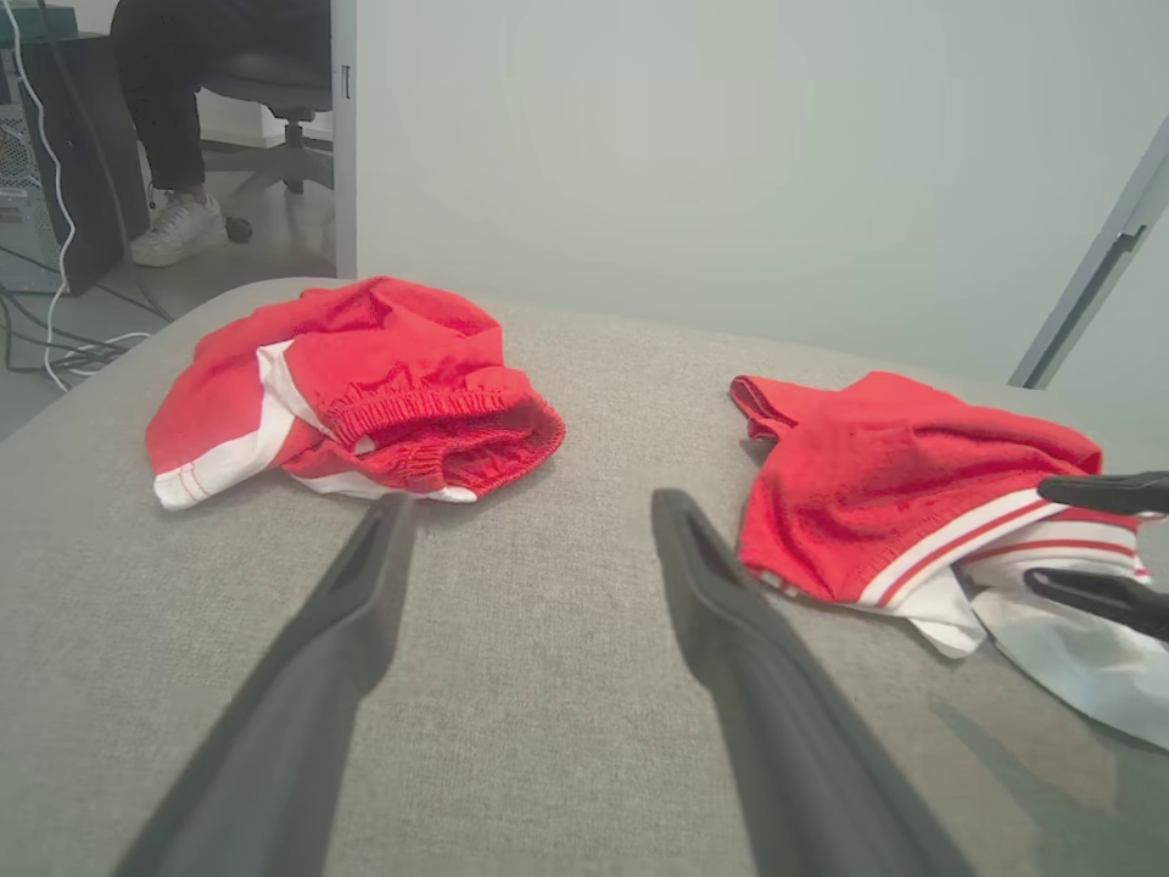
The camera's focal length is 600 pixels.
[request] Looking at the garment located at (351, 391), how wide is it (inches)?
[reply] Roughly 7.0 in.
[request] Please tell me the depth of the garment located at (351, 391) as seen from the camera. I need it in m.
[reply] Roughly 0.269 m.
